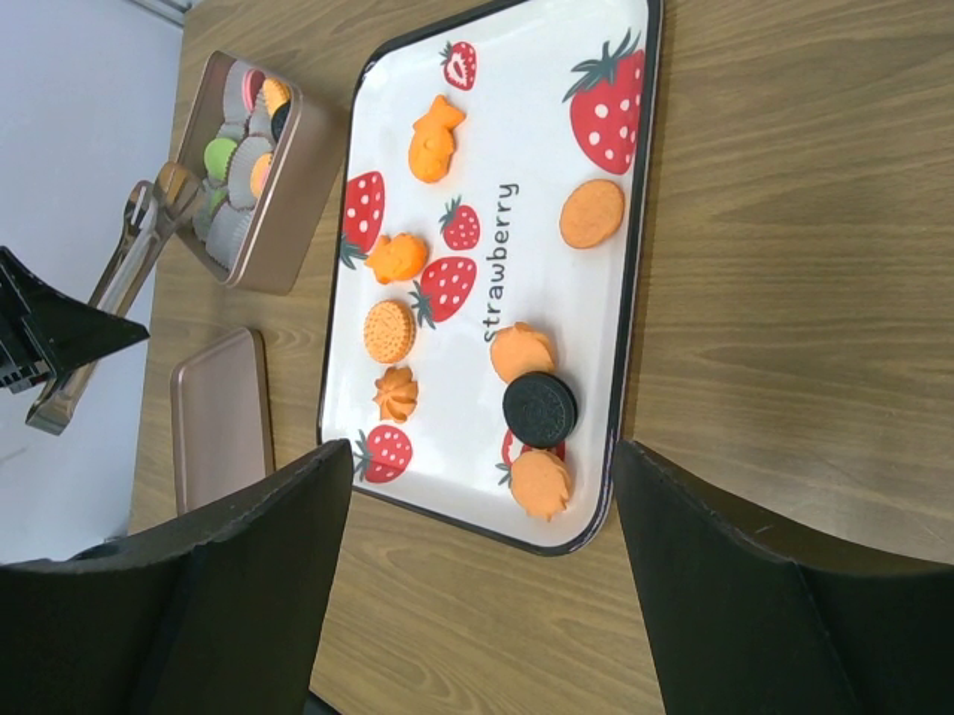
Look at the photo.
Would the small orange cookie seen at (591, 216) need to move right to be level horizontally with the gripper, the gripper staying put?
no
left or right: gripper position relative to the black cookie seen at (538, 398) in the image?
left
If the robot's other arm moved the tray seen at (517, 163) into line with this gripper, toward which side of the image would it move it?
left
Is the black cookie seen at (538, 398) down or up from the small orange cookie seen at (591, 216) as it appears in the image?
down
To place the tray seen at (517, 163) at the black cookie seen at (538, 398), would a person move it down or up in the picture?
down
